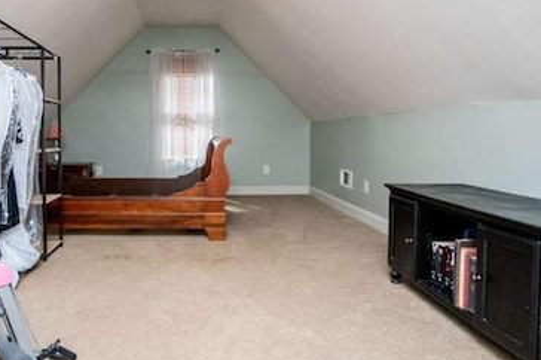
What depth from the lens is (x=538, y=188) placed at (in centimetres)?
238

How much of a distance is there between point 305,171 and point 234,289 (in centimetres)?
379

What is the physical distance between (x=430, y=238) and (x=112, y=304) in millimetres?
1728

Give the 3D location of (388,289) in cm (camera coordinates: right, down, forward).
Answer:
(64, 61, 259)

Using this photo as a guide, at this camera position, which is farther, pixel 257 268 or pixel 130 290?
pixel 257 268

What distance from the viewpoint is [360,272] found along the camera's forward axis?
9.34 ft

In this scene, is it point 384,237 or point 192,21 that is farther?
point 192,21

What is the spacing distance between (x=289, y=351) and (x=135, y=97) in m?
4.55

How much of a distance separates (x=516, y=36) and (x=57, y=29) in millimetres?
3266

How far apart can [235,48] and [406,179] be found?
3.16 m

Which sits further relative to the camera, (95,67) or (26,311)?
(95,67)

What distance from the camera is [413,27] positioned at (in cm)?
259

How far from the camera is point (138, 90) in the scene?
5.48 meters

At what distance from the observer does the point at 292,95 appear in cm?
562

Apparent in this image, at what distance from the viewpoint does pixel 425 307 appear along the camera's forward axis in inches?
93.1

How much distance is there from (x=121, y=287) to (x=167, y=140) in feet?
11.0

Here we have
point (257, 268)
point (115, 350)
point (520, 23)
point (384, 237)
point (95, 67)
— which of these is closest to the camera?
point (115, 350)

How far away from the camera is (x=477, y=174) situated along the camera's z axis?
284cm

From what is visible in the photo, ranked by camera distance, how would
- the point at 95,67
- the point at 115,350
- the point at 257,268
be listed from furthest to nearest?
the point at 95,67 > the point at 257,268 > the point at 115,350

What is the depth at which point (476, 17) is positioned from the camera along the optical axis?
219 centimetres

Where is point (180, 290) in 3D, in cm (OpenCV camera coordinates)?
(-53, 62, 237)

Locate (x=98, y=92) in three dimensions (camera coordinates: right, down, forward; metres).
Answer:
(-2.40, -1.21, 5.40)

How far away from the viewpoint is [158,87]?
5367 mm
